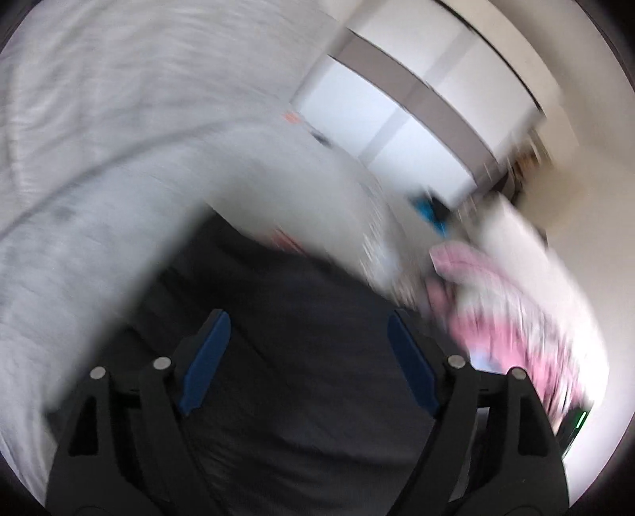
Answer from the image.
Taking depth into account, the surface at (256,278) and the surface at (122,176) are 34.9 cm apart.
Of the surface at (251,52) and the surface at (395,165), the more distant from the viewpoint is the surface at (395,165).
Depth comparison of the surface at (437,134) and the surface at (227,185): the farther is the surface at (437,134).
The segment joining the surface at (413,137) and the surface at (437,134) has a length of 21.8 cm.
Measured from the camera, the surface at (122,176) is 34.7 cm away.
